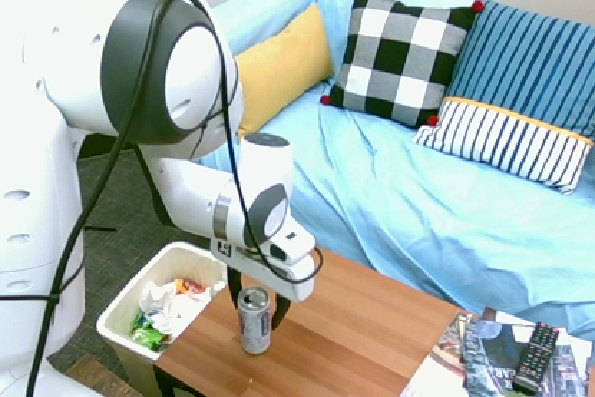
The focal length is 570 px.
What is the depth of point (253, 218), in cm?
75.3
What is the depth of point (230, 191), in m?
0.763
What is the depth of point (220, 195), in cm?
76.5
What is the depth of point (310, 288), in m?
0.915
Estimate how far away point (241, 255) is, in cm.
95.6
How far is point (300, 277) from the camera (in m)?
0.881
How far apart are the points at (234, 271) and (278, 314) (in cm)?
11.0
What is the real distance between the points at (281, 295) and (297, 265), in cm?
8.7
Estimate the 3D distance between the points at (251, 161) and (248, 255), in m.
0.203
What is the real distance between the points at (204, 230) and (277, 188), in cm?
11.6
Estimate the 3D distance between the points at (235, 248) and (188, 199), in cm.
20.1
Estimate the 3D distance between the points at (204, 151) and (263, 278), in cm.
38.7
